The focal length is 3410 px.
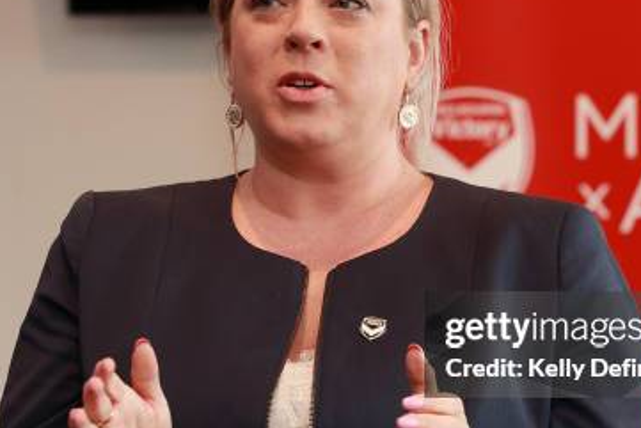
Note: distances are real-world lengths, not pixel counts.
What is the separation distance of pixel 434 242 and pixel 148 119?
3262 mm

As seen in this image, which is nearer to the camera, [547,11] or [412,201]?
[412,201]

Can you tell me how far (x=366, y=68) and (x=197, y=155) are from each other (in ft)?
10.5

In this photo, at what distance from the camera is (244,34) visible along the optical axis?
426 cm

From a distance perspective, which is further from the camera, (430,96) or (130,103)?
(130,103)

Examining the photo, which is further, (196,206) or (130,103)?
(130,103)

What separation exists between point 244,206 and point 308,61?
0.35m

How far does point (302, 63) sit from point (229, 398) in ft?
1.51

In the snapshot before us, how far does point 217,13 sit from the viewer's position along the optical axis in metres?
4.52

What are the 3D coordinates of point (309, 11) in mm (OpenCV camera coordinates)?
(-13, -250, 4212)

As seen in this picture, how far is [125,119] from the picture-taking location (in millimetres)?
7412

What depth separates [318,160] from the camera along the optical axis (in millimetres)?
4324

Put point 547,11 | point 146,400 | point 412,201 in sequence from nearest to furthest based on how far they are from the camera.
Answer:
point 146,400 < point 412,201 < point 547,11

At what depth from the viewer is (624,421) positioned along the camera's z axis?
3.95m

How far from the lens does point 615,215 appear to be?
6862 mm

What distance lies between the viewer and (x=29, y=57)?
7.45 m

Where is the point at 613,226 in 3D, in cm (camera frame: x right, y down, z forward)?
(59, 3, 686)

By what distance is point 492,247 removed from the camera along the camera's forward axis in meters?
4.13

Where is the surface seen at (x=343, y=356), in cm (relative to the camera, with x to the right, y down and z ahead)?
(3, 17, 398)

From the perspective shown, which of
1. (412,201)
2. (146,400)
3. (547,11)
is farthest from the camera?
(547,11)

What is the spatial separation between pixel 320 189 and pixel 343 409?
561 millimetres

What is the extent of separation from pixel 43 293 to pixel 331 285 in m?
0.39

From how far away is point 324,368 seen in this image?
3.97 m
